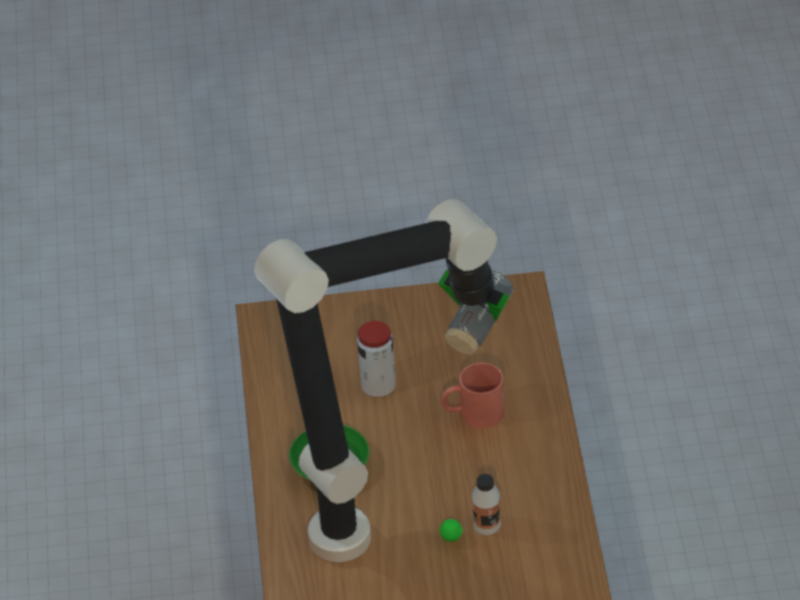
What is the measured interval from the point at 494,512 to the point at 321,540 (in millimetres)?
302

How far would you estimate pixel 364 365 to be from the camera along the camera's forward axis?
5381mm

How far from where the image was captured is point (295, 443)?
209.20 inches

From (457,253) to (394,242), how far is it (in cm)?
10.7

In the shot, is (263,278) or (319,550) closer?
(263,278)

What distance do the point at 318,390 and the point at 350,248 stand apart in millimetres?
273

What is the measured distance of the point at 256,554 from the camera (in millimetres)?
6108

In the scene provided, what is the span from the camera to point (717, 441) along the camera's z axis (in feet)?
20.578

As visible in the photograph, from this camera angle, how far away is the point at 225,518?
243.42 inches

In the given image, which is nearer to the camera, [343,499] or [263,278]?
[263,278]

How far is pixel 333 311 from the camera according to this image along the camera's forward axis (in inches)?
220.48

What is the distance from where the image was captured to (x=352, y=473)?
5026 mm

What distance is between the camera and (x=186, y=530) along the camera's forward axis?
6164 millimetres

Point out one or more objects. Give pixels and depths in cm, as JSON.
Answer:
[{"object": "jar", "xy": [376, 358], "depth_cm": 535.8}]

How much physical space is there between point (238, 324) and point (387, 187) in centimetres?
137.2

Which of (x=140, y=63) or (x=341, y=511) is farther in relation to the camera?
(x=140, y=63)

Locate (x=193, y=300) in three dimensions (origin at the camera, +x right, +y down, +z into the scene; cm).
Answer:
(-46.1, 0.1, 665.7)

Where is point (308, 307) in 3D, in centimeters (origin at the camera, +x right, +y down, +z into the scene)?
(-14.5, 1.2, 471.2)
